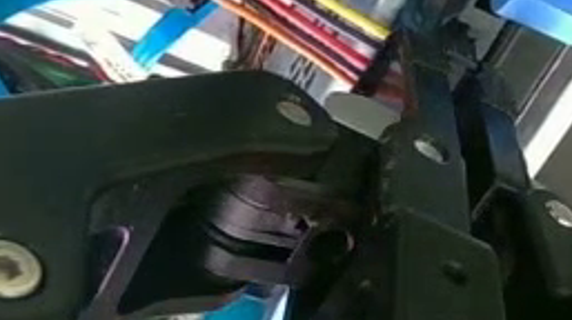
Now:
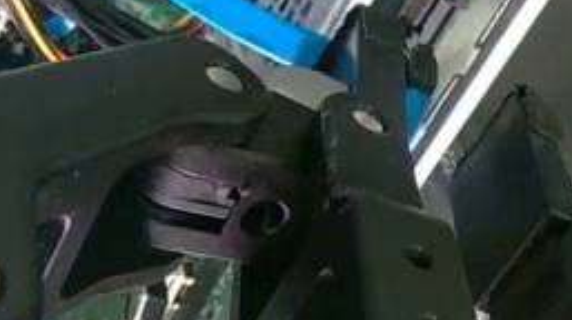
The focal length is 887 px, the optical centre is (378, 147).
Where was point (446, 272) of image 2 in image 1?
on the gripper
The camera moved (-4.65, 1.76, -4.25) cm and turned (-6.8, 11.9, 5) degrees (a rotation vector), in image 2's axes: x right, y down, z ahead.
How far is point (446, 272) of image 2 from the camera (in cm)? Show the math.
In image 1: it moves with the camera, so can't triangulate
Depth by eye ≈ 8.9 cm
